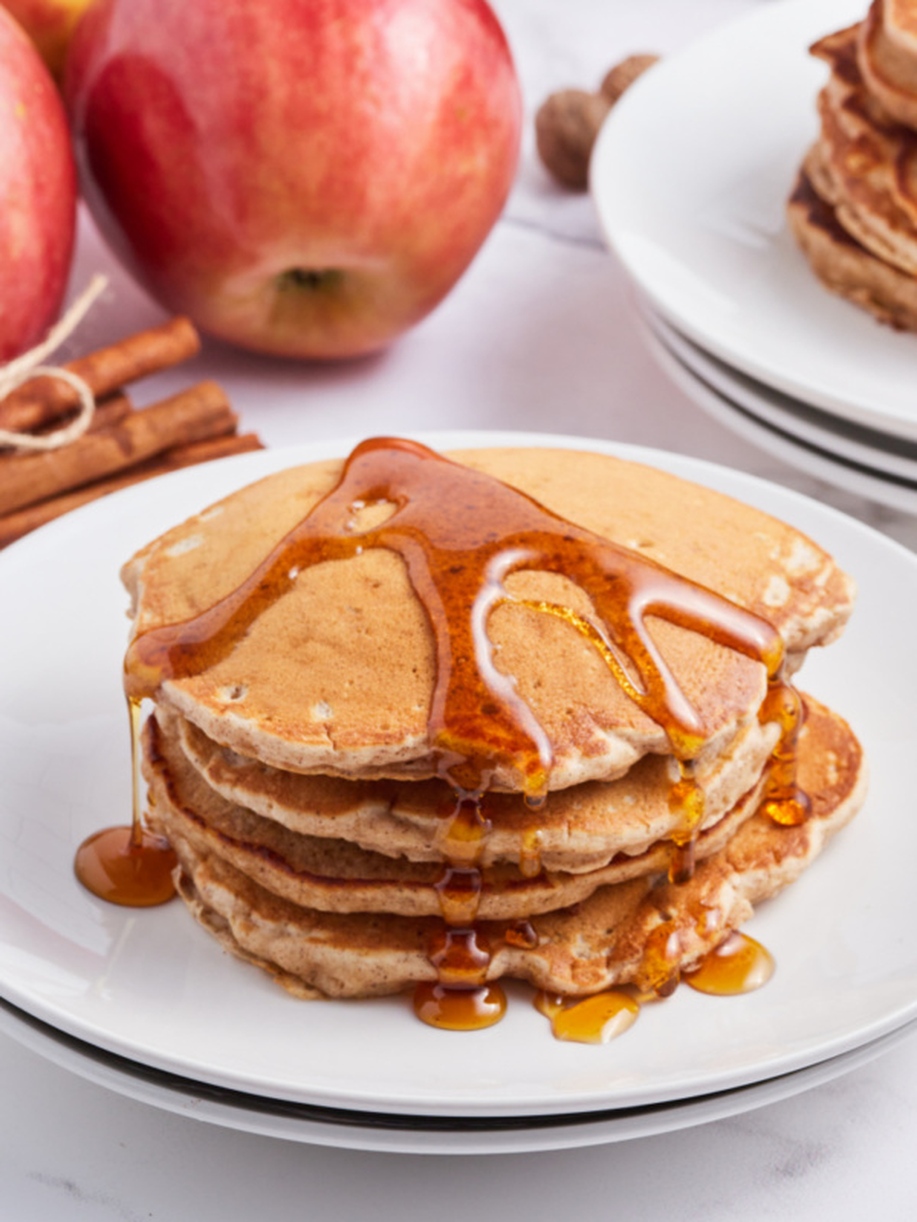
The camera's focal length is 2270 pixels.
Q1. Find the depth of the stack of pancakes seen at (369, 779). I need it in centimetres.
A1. Maybe 31.9 cm.

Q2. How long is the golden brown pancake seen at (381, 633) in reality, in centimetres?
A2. 10.3 cm, roughly.

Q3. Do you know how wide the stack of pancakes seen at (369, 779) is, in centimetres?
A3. Approximately 10.0 cm.

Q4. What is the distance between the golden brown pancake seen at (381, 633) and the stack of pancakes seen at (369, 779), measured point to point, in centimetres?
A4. ~2.1 cm

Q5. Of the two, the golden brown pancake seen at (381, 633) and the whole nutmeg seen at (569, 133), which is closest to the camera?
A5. The golden brown pancake is the nearer one.

